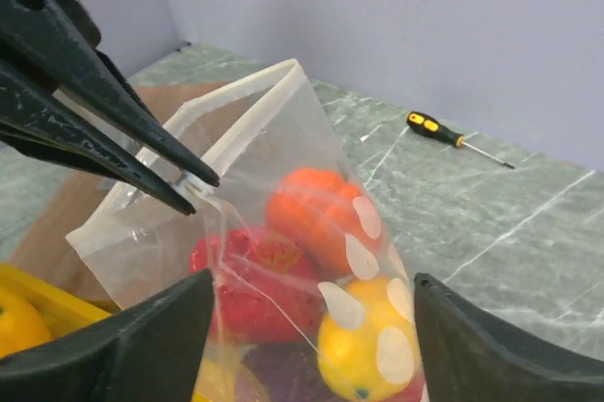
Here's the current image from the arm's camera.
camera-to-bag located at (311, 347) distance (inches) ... 9
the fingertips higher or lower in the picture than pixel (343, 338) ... higher
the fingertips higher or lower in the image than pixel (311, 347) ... higher
